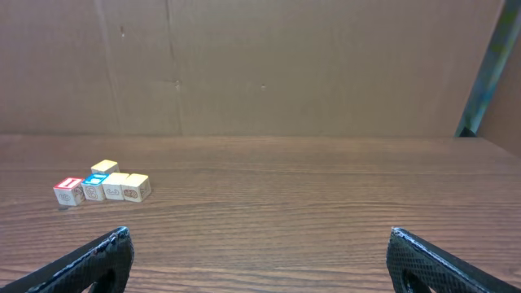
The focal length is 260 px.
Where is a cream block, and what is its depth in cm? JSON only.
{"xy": [136, 184], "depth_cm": 39.6}
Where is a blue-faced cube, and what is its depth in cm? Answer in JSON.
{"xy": [93, 183], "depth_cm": 39.8}
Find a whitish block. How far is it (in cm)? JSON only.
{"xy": [67, 190], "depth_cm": 38.4}
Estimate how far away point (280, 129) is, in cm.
63.9
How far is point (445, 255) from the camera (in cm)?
7.0
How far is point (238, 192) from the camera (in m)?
0.432
